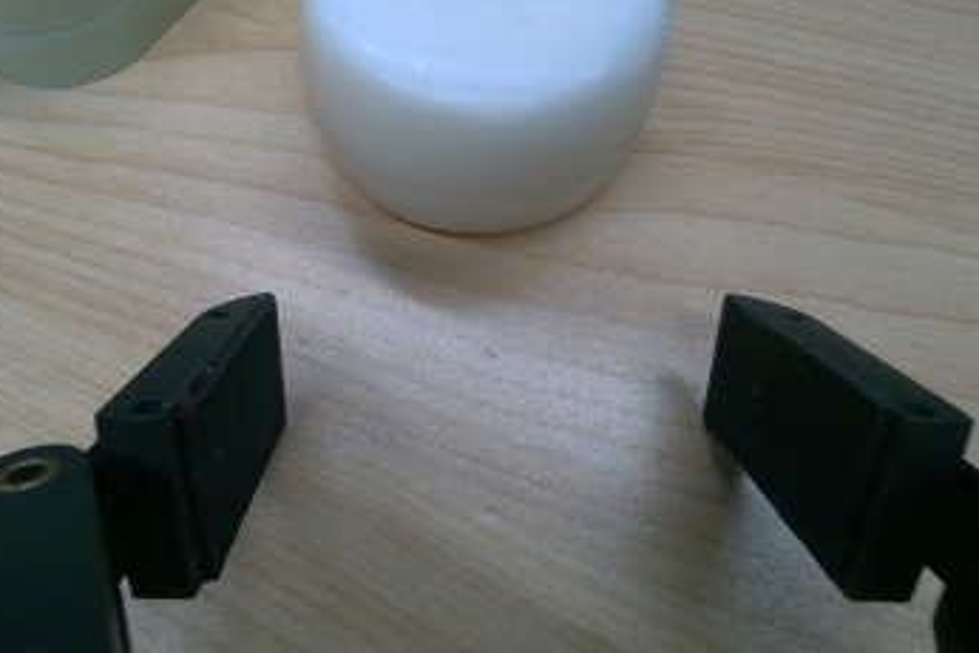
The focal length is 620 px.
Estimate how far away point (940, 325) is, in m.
0.114
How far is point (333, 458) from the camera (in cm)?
10.2
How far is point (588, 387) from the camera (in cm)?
10.8
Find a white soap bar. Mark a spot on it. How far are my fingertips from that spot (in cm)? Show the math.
Where the fingertips would meet: at (493, 348), depth ≈ 11.2 cm
White soap bar: at (480, 72), depth ≈ 9.4 cm
Forward = object depth - fingertip depth = 9.4 - 11.2 = -1.8 cm
Right of the fingertips ≈ -0.3 cm
Down from the fingertips ≈ -4.3 cm
Straight-line distance = sqrt(forward^2 + right^2 + down^2) = sqrt((-1.8)^2 + (-0.3)^2 + (-4.3)^2) = 4.7 cm
